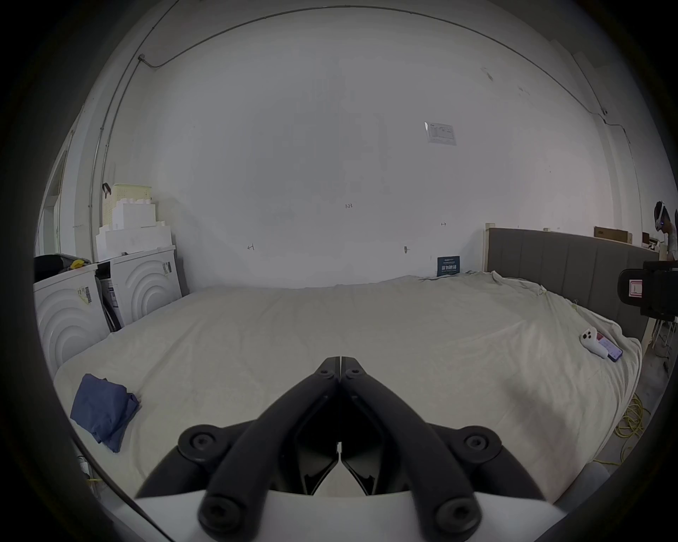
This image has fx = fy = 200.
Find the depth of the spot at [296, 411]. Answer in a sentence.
The estimated depth of the spot at [296, 411] from the camera is 2.4 inches.

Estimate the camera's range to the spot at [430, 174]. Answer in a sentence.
Judging by eye, the spot at [430, 174] is 42.9 inches from the camera.

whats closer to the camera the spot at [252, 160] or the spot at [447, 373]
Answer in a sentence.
When the spot at [252, 160] and the spot at [447, 373] are compared by distance to the camera, the closer is the spot at [447, 373].

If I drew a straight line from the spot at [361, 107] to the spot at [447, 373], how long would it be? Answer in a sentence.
The spot at [447, 373] lies at a distance from the spot at [361, 107] of about 56.1 inches.

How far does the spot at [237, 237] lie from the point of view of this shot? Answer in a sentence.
The camera is separated from the spot at [237, 237] by 46.4 inches.

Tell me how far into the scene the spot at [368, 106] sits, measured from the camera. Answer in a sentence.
The scene depth at the spot at [368, 106] is 39.0 inches.

